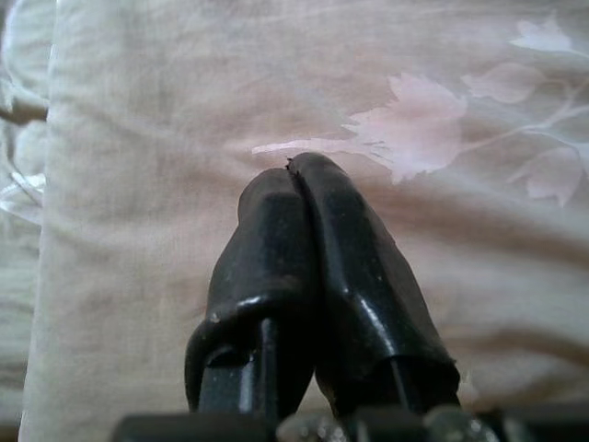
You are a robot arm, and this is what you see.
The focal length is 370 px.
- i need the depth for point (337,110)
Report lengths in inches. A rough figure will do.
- It's about 7 inches away.
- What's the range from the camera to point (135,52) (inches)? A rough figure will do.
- 8 inches or so.
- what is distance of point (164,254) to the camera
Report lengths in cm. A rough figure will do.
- The camera is 17 centimetres from point (164,254).
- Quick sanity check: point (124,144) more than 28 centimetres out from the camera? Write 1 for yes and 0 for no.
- 0
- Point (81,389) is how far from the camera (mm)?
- 173 millimetres or so.
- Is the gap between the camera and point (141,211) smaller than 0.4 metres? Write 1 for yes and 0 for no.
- 1
